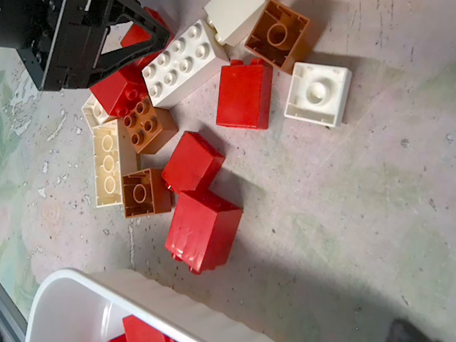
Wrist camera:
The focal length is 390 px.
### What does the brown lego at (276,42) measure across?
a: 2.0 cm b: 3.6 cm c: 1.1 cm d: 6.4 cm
b

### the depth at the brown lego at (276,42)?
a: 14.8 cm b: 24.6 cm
b

